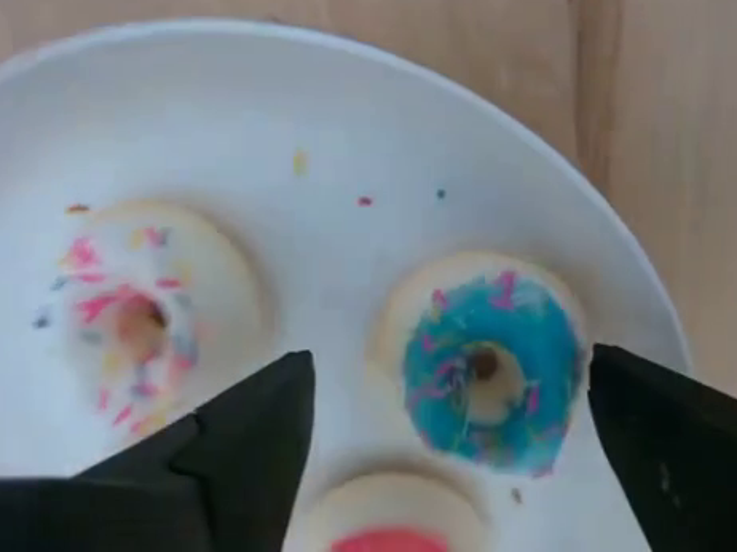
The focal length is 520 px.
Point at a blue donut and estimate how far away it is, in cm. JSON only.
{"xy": [500, 313], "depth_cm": 10.6}
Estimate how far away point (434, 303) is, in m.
0.112
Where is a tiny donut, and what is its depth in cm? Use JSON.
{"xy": [479, 345], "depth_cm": 10.8}
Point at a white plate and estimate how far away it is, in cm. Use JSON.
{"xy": [169, 110], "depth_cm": 10.5}
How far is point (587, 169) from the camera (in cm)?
11.0
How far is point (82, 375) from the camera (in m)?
0.134
